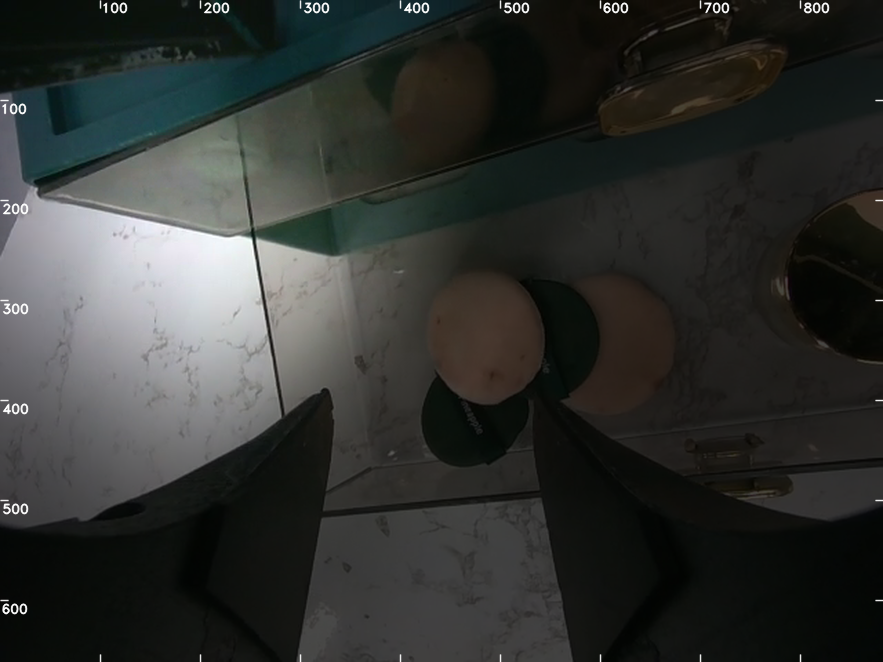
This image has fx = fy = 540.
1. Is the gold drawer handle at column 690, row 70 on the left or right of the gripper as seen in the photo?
Right.
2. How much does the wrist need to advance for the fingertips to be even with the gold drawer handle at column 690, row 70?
Approx. 3.3 cm.
